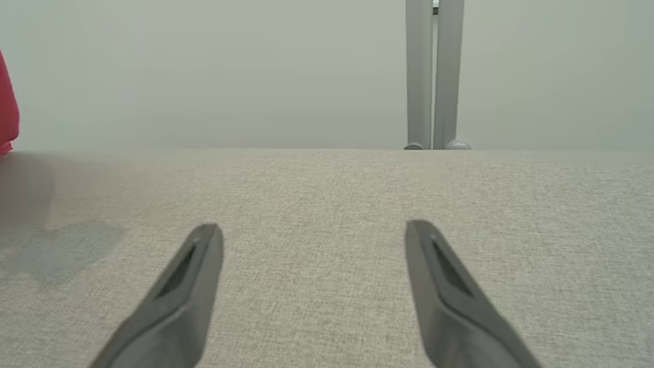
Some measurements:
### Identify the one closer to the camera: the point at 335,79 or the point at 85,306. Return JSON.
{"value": "point at 85,306"}

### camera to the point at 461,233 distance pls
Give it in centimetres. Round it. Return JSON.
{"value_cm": 30}

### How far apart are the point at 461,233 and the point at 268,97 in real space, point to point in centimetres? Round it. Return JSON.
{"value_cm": 52}

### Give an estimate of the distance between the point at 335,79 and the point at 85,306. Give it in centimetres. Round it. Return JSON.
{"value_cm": 53}

